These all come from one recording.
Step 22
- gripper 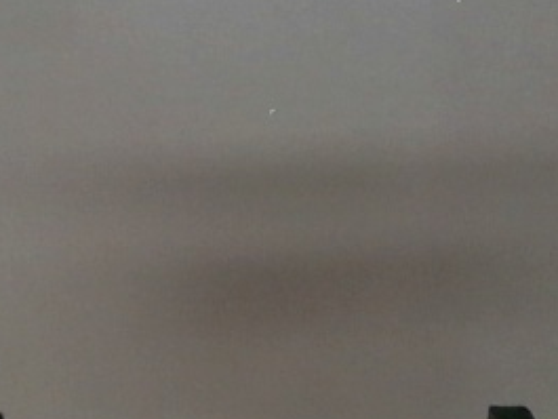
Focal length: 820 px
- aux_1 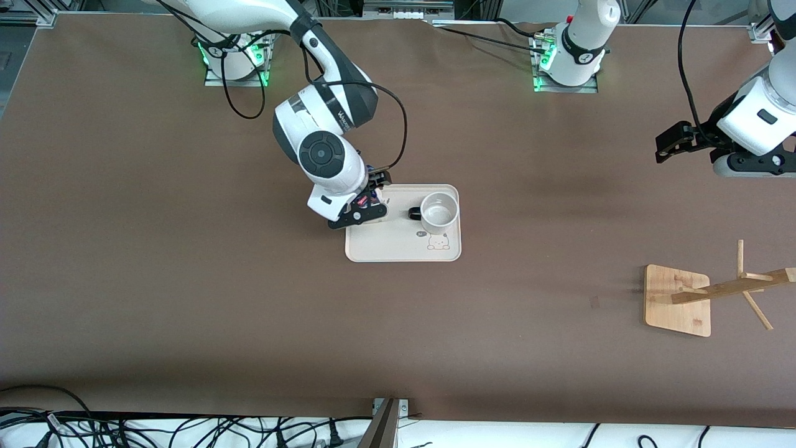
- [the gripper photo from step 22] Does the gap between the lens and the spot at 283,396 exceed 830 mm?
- No
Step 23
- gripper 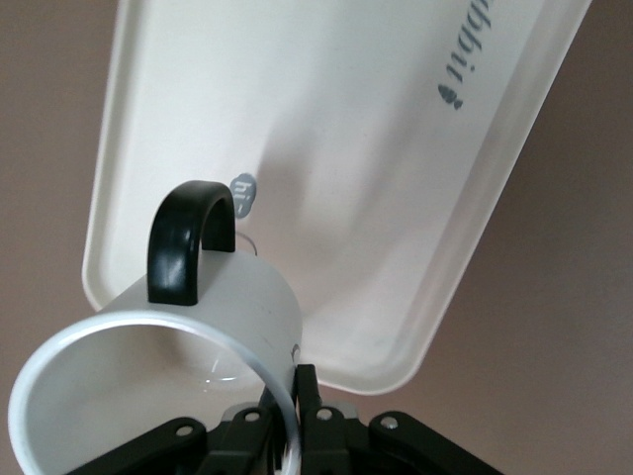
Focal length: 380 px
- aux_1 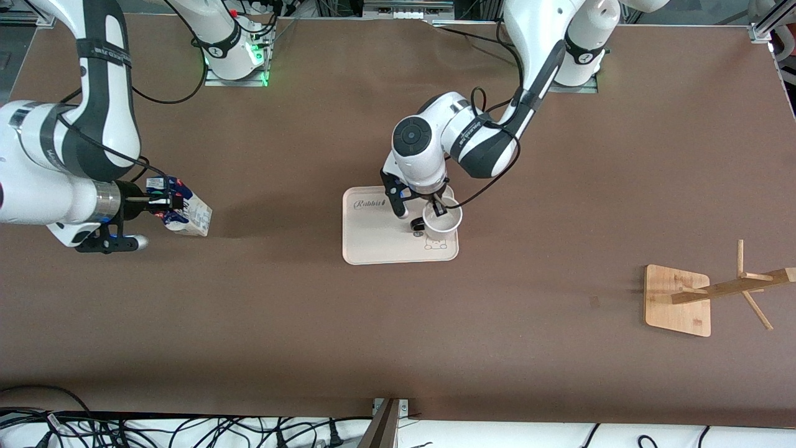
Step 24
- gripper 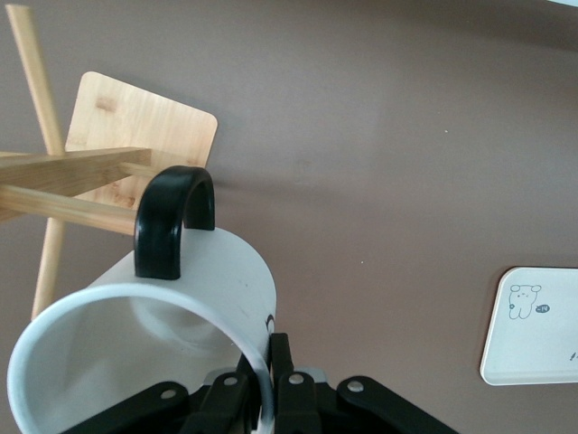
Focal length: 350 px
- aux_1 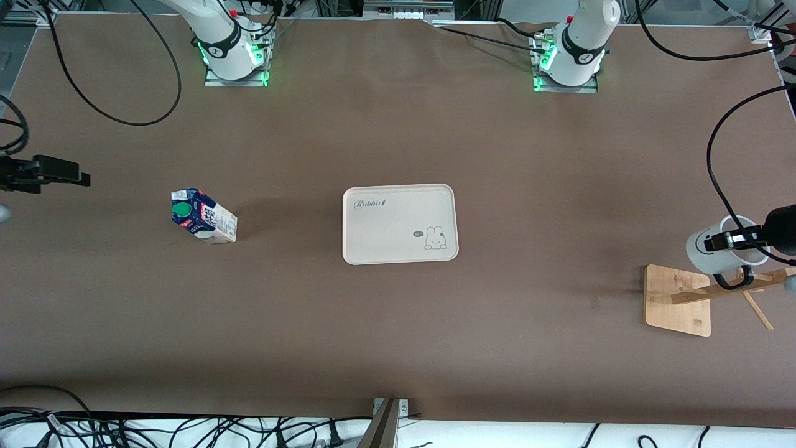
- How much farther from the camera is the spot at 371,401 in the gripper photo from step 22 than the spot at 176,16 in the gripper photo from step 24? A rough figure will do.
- 201 mm
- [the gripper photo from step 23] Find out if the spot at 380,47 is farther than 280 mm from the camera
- No
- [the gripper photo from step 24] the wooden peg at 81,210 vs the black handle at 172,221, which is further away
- The wooden peg
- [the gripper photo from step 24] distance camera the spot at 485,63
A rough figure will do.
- 486 mm
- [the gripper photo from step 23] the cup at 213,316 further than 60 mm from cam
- Yes
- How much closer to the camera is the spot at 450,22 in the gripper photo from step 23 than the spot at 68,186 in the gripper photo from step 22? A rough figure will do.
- 376 mm
